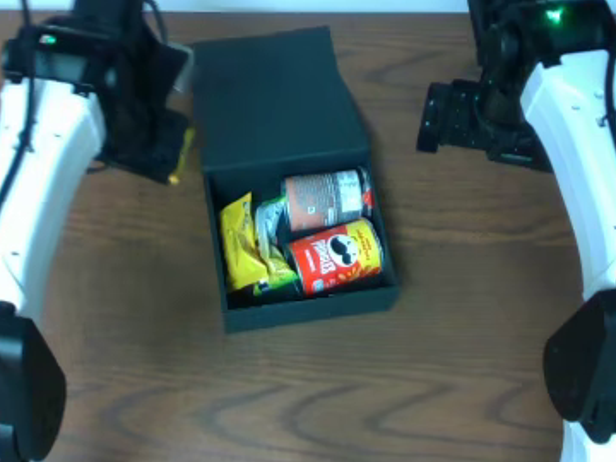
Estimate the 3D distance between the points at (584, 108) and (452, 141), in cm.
21.2
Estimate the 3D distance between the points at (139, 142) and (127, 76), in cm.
11.5
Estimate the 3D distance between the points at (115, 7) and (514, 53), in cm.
31.0
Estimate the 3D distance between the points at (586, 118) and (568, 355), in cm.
16.3
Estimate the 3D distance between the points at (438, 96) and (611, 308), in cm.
36.2
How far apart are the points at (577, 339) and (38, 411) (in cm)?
35.8
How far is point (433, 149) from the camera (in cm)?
77.4
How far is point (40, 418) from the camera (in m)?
0.509
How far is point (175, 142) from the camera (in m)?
0.729
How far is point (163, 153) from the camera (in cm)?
73.0
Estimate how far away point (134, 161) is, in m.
0.734
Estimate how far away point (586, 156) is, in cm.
52.8
